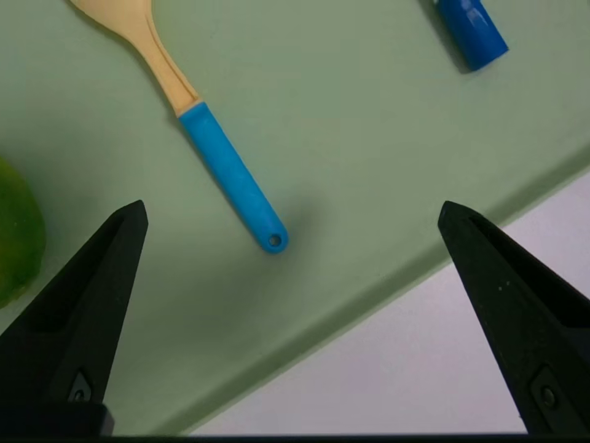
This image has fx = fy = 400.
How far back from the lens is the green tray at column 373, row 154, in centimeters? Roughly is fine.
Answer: 20 centimeters
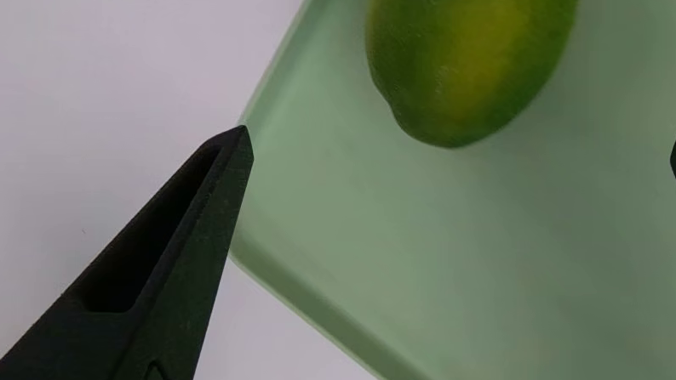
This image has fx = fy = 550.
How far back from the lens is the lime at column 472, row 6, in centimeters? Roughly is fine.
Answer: 15 centimeters
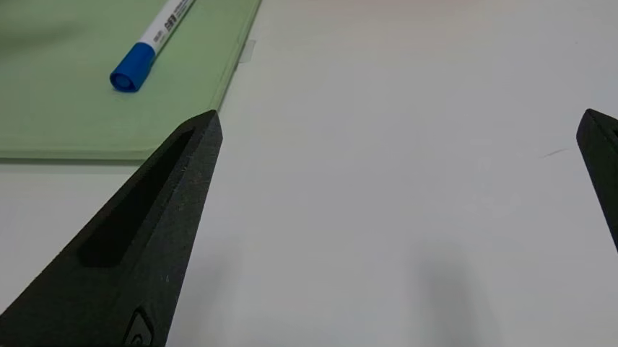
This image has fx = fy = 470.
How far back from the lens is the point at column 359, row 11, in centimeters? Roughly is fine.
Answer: 38 centimeters
